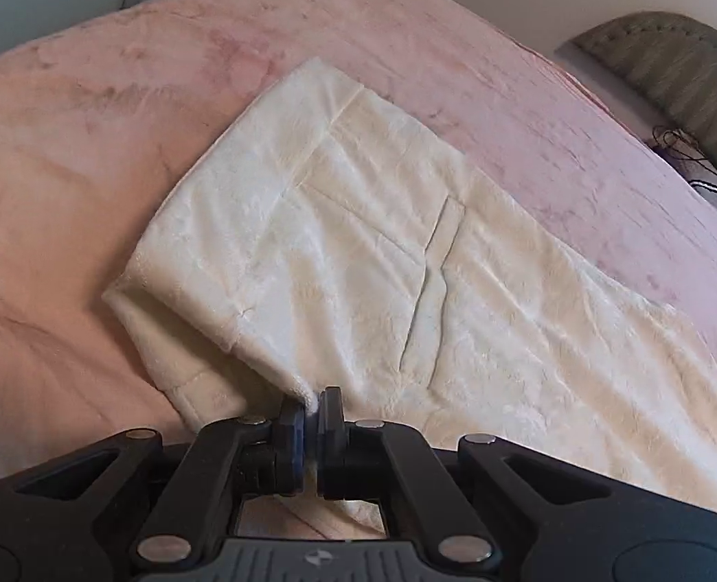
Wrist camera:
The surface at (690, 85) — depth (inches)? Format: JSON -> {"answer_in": 46.8}
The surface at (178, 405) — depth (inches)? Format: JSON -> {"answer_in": 5.5}
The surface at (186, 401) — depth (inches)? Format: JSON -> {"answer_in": 5.5}
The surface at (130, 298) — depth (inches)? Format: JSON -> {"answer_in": 5.7}
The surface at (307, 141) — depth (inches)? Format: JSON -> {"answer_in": 8.6}
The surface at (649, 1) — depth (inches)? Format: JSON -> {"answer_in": 44.6}
